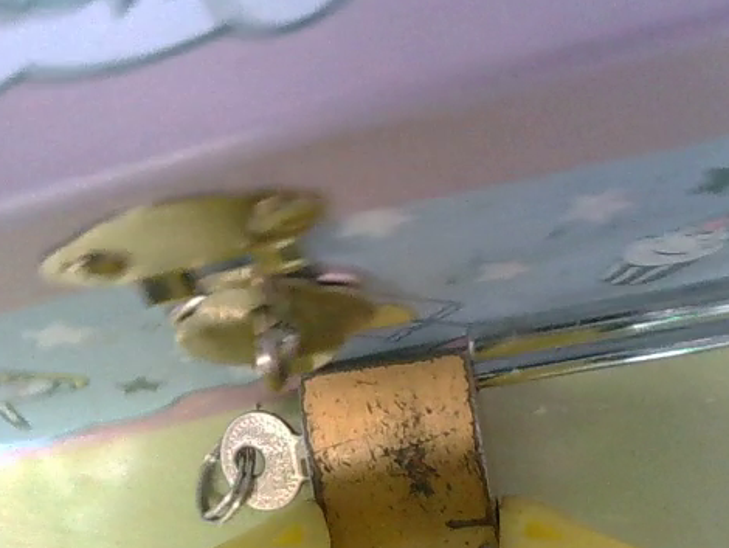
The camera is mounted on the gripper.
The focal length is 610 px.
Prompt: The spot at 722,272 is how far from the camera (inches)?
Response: ~3.4 inches.

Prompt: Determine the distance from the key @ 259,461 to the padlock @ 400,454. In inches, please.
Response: ~1.1 inches.

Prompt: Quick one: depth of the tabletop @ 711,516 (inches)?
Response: ~3.5 inches.

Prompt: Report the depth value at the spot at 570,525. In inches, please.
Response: ~3.1 inches.

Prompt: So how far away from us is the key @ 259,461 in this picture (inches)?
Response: ~3.9 inches.

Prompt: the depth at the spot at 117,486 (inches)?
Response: ~4.3 inches.

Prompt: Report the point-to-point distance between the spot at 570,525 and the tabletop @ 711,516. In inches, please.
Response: ~1.1 inches.

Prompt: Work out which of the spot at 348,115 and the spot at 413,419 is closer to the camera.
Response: The spot at 348,115.

